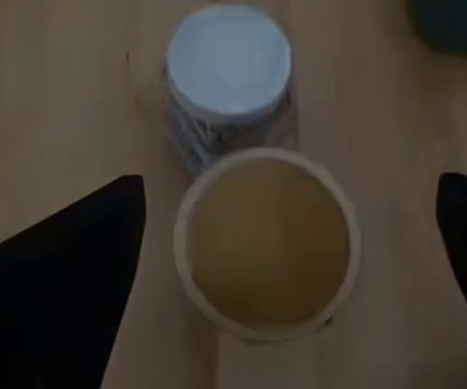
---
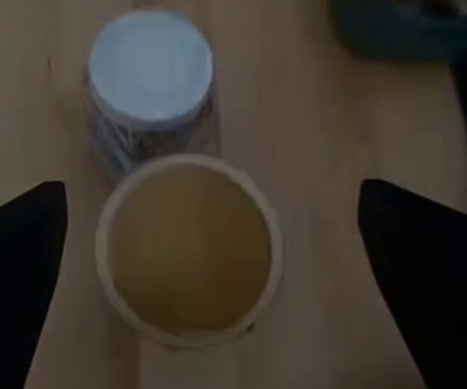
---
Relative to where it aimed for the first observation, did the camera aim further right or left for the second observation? right
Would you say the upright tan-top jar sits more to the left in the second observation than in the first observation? yes
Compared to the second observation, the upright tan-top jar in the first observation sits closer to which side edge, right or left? right
